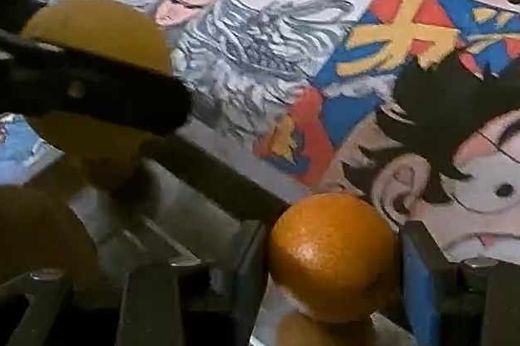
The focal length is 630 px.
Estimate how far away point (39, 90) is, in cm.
14.6
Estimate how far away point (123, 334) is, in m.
0.07
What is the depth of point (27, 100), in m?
0.14
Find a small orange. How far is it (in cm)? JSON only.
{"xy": [332, 248], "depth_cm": 13.5}
